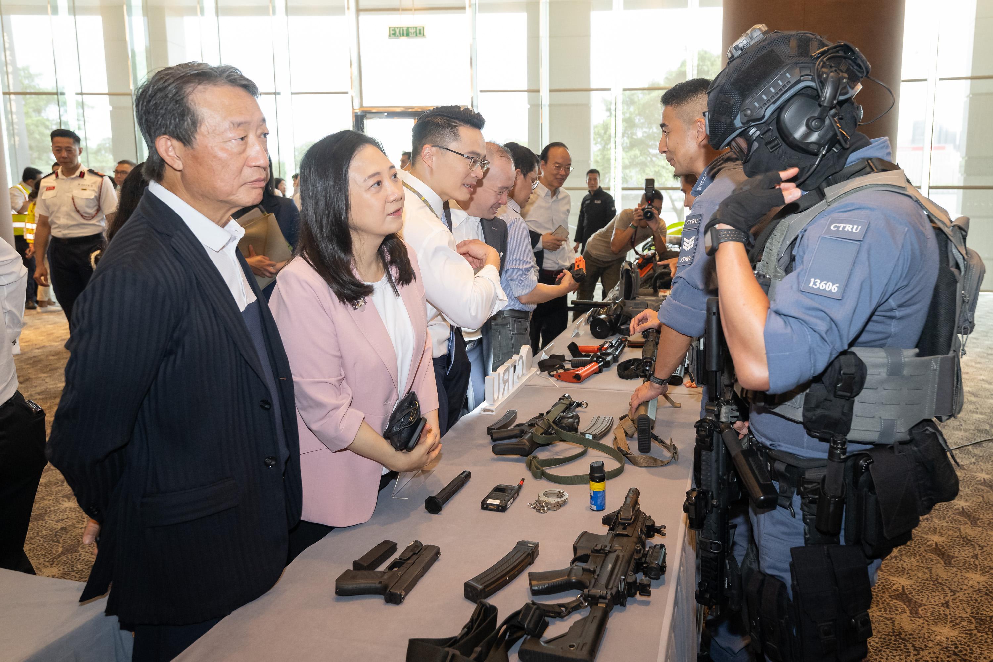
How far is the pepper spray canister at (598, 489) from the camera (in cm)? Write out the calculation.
Edges: (597, 460), (597, 510)
True size ≈ 12.3 cm
Size in pixels = 510 − 460 = 50 px
Focal length ≈ 680 px
Depth = focal length × true size ÷ size in pixels = 680 × 12.3 ÷ 50 = 167.3 cm
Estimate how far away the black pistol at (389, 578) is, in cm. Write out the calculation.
Edges: (337, 595), (440, 551)
True size ≈ 22.3 cm
Size in pixels = √((440 − 337)² + (595 − 551)²) = 112 px
Depth = focal length × true size ÷ size in pixels = 680 × 22.3 ÷ 112 = 135.4 cm
